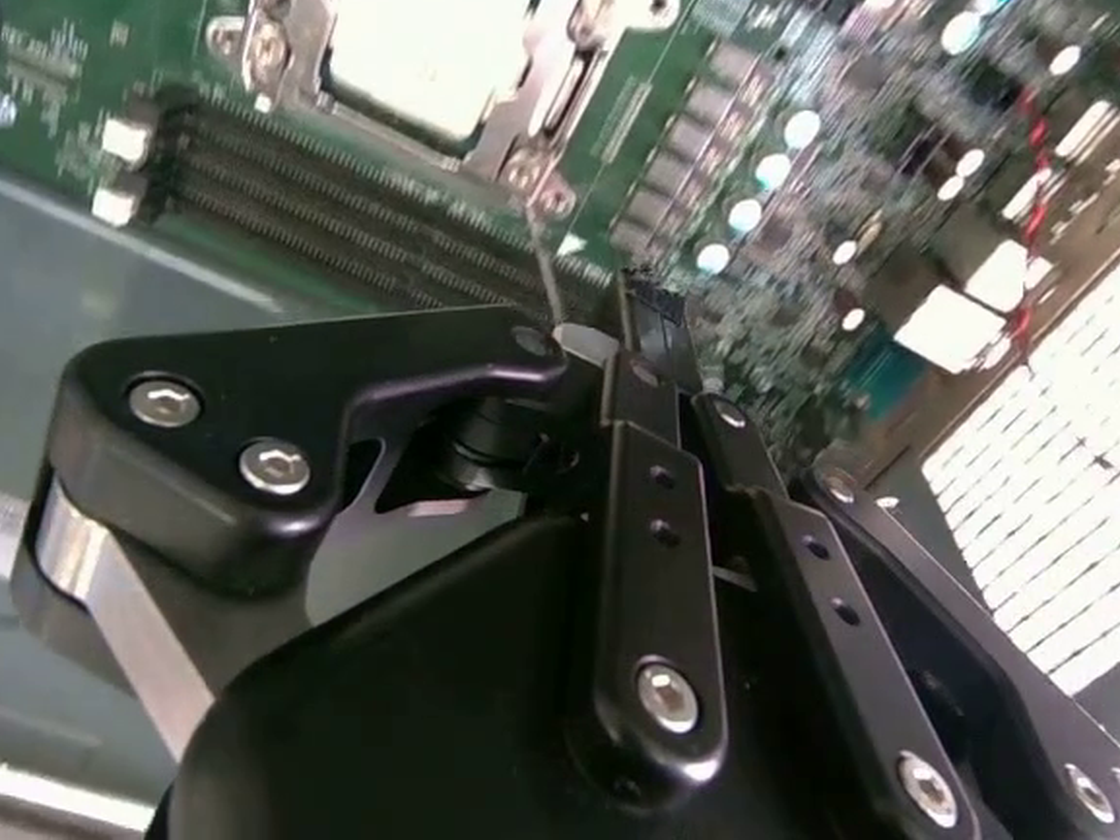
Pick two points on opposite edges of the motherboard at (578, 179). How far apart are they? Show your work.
Physical size ≈ 28.4 cm
Endpoints: (30, 179), (1089, 179)
Apparent size = 1089 - 30 = 1059 px
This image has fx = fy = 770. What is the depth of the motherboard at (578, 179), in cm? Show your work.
Depth = focal length · physical size / apparent size = 770 · 28.4 / 1059 = 20.6 cm
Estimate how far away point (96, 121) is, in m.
0.207
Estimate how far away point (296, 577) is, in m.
0.075
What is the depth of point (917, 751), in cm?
7.0
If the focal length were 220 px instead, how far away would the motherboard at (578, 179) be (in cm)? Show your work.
Depth = focal length · physical size / apparent size = 220 · 28.4 / 1059 = 5.9 cm
